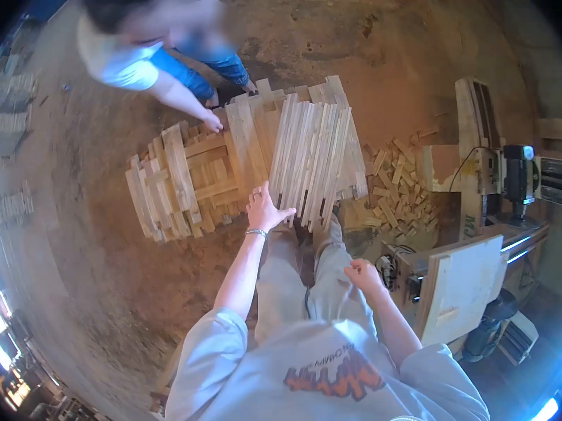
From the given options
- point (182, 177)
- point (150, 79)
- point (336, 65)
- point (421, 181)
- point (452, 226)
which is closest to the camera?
point (150, 79)

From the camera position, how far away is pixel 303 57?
3.472 feet

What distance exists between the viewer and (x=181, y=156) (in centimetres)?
85.1

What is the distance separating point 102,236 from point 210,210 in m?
1.181

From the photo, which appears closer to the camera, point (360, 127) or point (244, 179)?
point (244, 179)

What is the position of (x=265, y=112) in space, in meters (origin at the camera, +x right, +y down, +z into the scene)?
(-0.056, -0.358, 0.726)

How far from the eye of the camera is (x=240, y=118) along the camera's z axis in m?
0.729

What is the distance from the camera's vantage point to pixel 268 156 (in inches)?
29.95

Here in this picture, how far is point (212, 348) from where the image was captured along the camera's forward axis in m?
0.255

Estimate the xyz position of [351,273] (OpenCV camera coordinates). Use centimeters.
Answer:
(20.2, 17.9, 58.1)

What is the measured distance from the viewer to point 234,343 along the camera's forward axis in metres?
0.294

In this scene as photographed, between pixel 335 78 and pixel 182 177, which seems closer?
pixel 335 78

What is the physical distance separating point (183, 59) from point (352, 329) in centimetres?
106.6

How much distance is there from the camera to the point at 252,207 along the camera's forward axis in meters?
0.573

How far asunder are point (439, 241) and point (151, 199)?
1.875 meters

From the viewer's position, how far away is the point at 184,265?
4.315ft

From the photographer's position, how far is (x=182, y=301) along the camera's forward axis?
1.373m

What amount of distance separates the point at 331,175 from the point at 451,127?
3.728 ft

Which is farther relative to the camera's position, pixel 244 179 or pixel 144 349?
pixel 144 349

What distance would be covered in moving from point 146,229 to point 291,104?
2.966 ft

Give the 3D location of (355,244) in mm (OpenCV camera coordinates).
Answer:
(472, 209, 1299)

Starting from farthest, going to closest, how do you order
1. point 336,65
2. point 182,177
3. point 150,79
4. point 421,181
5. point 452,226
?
point 452,226 > point 421,181 > point 336,65 > point 182,177 > point 150,79

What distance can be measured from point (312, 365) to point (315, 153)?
0.622 metres
